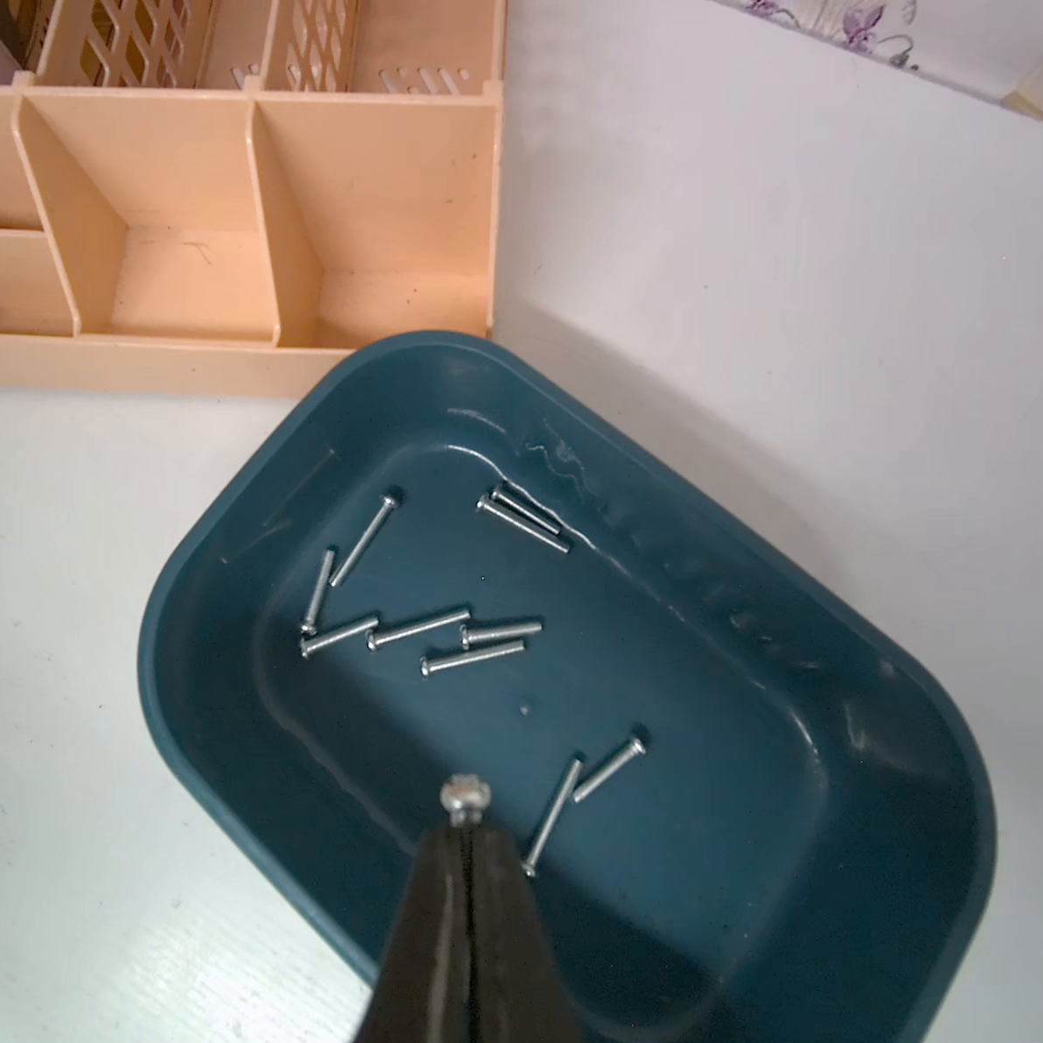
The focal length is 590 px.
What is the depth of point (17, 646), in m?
0.253
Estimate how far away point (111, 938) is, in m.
0.227
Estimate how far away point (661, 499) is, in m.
0.203
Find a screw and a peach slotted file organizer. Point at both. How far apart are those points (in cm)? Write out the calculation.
Screw: pixel (633, 749), depth ≈ 23.2 cm
Peach slotted file organizer: pixel (211, 203), depth ≈ 24.5 cm
Difference across the image ≈ 26.7 cm
Depth difference = 24.5 − 23.2 = 1.3 cm
Total distance = √(difference across the image² + depth difference²) = √(26.7² + 1.3²) = 26.7 cm
